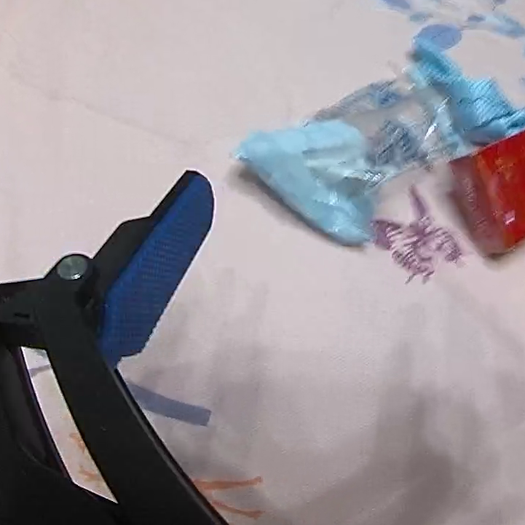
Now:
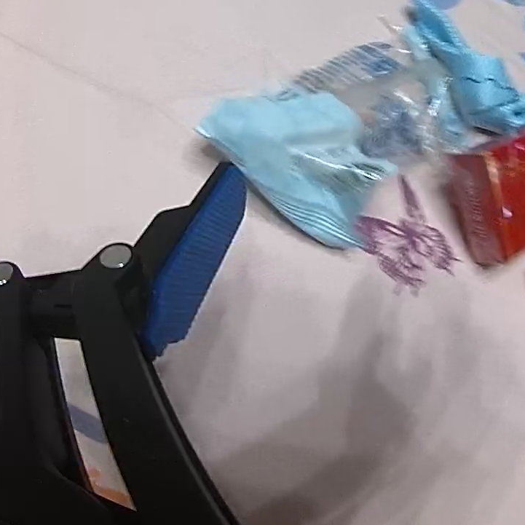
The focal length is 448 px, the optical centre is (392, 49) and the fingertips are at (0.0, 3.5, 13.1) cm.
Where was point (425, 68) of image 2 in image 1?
[424, 95]
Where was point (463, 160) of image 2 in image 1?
[458, 164]
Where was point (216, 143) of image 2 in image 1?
[249, 164]
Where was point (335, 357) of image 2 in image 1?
[353, 340]
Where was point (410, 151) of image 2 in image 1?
[418, 166]
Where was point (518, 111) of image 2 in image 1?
[513, 122]
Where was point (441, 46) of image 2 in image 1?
[439, 76]
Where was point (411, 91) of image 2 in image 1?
[413, 114]
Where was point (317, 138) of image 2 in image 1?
[330, 153]
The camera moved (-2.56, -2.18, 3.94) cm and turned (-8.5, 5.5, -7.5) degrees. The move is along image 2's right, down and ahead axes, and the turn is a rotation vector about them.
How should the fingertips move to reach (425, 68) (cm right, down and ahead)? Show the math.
Same point in image 1: (424, 95)
Lens distortion: small
With the camera's turn undone = (424, 95) rotated by (8.5, -5.5, 7.5) degrees = (379, 29)
Disparity in x = 379 - 425 = -46 px
Pixels from centre = 379 - 392 = -13 px
Depth = (focal length * move right - pixels from centre * move ahead) / disparity = (448 * (-2.56) - (-13) * 3.94) / (-46) = (-1146.88 - (-51.22)) / (-46) = -1095.66 / (-46) = 23.8 cm
Right of the camera = (x - centre x) * depth / focal length = (425 - 392) * 23.8 / 448 = 1.8 cm
Down from the camera = (y - centre y) * depth / focal length = (68 - 49) * 23.8 / 448 = 1.0 cm
Offset = (right, down, depth) - fingertips = (1.8, 1.0, 23.8) - (0.0, 3.5, 13.1) = (1.8, -2.5, 10.7) cm
Is that point where the fingertips would close? no
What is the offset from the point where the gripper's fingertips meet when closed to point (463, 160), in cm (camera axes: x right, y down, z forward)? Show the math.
Same point in image 1: (458, 164)
Lens distortion: small
With the camera's turn undone = (458, 164) rotated by (8.5, -5.5, 7.5) degrees = (403, 99)
Disparity in y = 99 - 160 = -61 px
Pixels from centre = 99 - 49 = 50 px
Depth = (focal length * move down - pixels from centre * move ahead) / disparity = (448 * (-2.18) - 50 * 3.94) / (-61) = (-976.64 - 197) / (-61) = -1173.64 / (-61) = 19.2 cm
Right of the camera ≈ 3.1 cm
Down from the camera ≈ 4.9 cm
Offset = (right, down, depth) - fingertips = (3.1, 4.9, 19.2) - (0.0, 3.5, 13.1) = (3.1, 1.4, 6.1) cm
Is that point where the fingertips would close? no
